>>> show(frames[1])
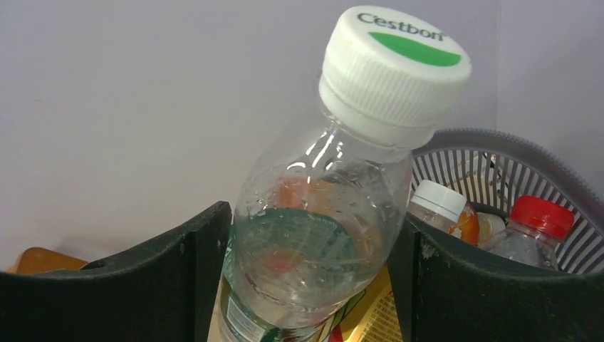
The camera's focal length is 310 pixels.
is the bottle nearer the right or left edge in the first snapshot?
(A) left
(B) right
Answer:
B
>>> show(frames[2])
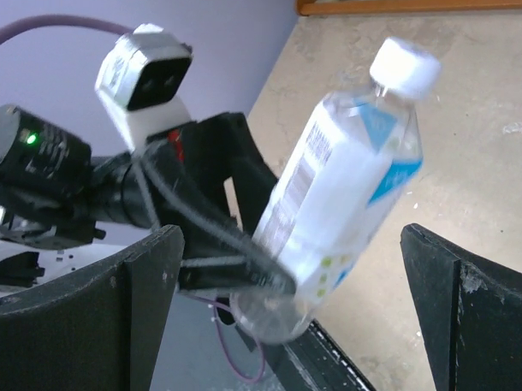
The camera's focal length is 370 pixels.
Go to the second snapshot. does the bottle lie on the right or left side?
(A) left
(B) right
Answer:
B
